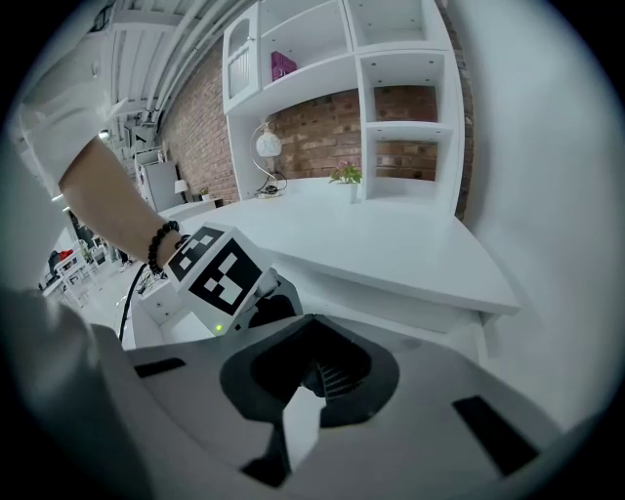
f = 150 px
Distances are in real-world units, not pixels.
**Question:** Work out how far point <398, 270> is from point <365, 200>. No need to be exact.
**Answer:** 38 centimetres

**Question:** Is point <438, 308> nearer to the point the photo was taken from than point <437, 194>?
**Answer:** yes

**Question:** Is point <398, 270> nearer the camera than point <266, 144> is?
**Answer:** yes

